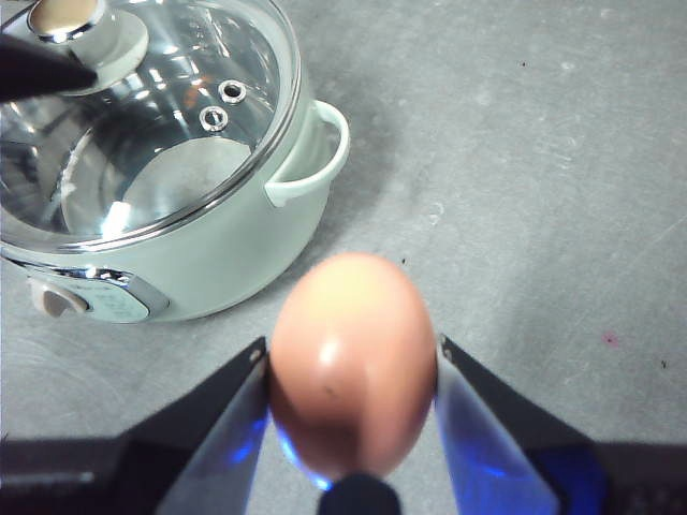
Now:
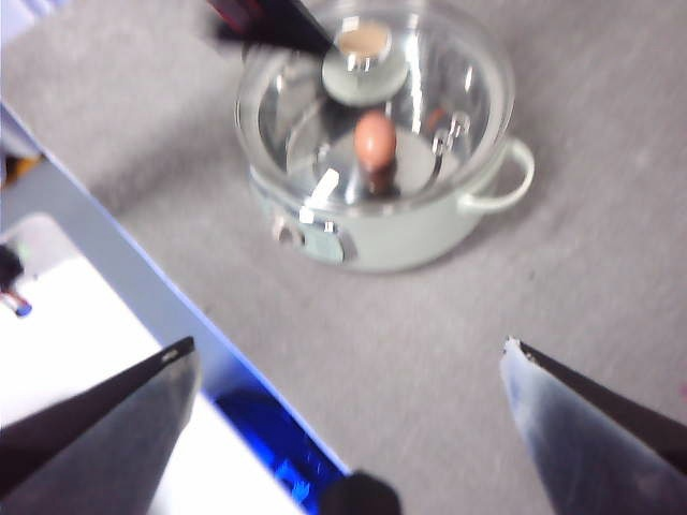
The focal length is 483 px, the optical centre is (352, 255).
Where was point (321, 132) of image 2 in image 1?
[102, 162]
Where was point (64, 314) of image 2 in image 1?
out of view
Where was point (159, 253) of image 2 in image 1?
out of view
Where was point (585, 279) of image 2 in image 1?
[462, 245]
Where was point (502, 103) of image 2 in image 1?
[288, 59]
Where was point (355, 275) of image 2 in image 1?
[196, 324]
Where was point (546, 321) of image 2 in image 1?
[434, 308]
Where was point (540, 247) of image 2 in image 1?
[403, 224]
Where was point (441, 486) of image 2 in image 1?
out of view
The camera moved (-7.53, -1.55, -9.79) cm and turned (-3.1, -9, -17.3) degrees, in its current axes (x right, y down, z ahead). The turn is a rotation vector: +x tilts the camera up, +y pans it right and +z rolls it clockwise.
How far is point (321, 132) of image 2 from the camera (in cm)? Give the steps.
In image 1: (102, 162)
Lens distortion: small
Corrected for the turn = (102, 162) rotated by (3.1, 9, 17.3) degrees = (228, 85)
Disparity in x = 228 - 321 = -93 px
Pixels from centre = 228 - 352 = -124 px
Depth = (focal length * move right - pixels from centre * move ahead) / disparity = (483 * (-7.53) - (-124) * (-9.79)) / (-93) = (-3636.99 - 1213.96) / (-93) = -4850.95 / (-93) = 52.2 cm
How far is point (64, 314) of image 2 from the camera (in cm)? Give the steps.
In image 1: out of view, so can't triangulate
Depth by eye ≈ 50.4 cm
